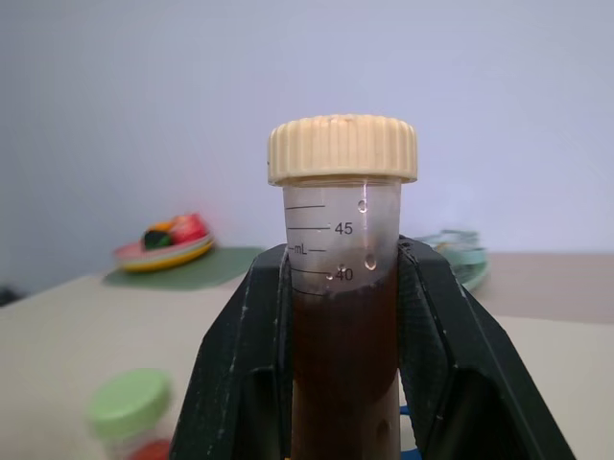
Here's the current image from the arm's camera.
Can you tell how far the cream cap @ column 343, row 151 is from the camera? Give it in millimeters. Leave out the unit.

73

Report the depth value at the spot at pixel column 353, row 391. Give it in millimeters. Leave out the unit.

82

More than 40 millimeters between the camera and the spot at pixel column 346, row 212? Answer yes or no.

yes

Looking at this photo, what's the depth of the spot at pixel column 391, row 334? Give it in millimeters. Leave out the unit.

84

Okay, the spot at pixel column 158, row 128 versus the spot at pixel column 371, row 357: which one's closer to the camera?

spot at pixel column 371, row 357

